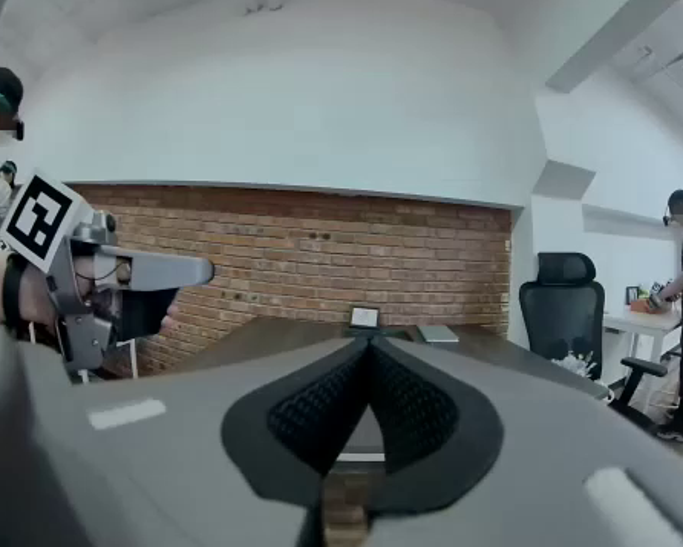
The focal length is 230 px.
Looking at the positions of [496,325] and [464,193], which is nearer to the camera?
[464,193]

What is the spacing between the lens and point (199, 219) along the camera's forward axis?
1.208 metres

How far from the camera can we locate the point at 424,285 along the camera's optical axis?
1.158m

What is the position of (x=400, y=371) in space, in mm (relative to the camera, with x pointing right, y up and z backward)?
(22, -39, -89)

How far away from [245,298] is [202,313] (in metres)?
0.288

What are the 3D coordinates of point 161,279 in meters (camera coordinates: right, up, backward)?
(-0.156, -0.011, -0.180)

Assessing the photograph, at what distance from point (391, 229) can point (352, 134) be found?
52.4 centimetres

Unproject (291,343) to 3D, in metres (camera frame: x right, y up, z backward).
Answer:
(-0.192, -0.273, -0.898)

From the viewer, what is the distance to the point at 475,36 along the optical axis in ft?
2.867

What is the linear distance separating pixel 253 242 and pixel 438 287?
1.004 meters

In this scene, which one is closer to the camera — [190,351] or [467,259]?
[467,259]

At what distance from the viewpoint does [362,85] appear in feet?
3.172

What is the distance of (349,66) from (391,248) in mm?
1060

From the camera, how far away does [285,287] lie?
1199mm

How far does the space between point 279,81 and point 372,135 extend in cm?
63.5

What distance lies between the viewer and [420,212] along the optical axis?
1.132m

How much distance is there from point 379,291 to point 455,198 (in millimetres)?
609

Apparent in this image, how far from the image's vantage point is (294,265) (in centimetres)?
119.0

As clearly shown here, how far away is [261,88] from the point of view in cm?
100.0

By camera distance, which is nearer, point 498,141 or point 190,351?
point 498,141

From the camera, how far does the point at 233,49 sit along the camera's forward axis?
3.242ft
